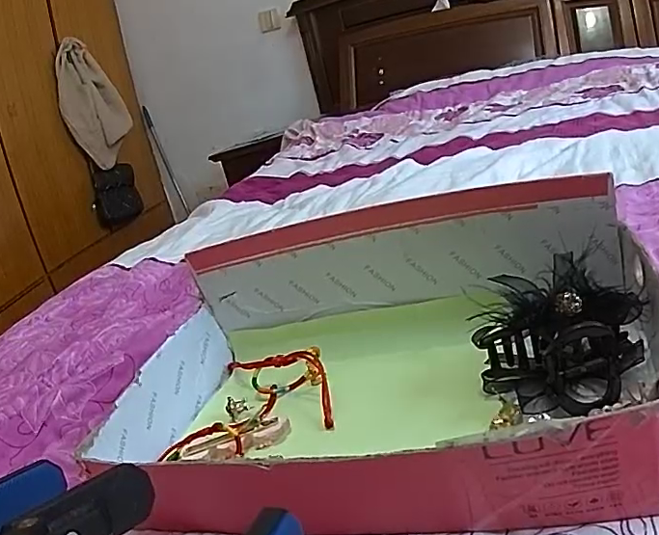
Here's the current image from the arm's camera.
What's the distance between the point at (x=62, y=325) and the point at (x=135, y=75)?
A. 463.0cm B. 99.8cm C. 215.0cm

C

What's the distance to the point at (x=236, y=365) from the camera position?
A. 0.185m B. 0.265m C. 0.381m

C

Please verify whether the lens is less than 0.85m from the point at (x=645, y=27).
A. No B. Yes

A

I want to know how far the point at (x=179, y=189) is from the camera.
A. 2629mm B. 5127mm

A

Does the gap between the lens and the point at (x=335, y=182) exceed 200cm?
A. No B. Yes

A

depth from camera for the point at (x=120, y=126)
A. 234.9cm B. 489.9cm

A

